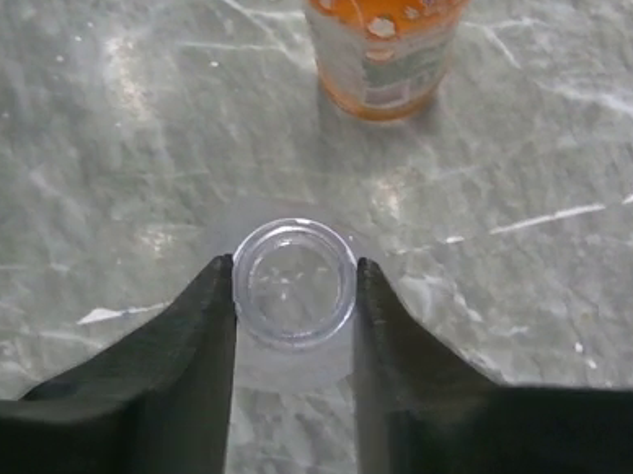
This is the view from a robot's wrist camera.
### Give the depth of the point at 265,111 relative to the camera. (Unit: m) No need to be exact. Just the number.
0.35

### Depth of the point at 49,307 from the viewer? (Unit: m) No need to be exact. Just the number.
0.35

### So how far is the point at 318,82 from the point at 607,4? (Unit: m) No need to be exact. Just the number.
0.17

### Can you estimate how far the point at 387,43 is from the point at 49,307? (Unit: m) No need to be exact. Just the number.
0.24

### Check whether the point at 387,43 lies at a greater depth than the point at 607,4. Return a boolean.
false

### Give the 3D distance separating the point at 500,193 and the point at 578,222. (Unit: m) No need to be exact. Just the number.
0.04

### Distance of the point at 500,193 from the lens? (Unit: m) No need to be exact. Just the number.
0.34

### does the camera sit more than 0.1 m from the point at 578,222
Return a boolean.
true

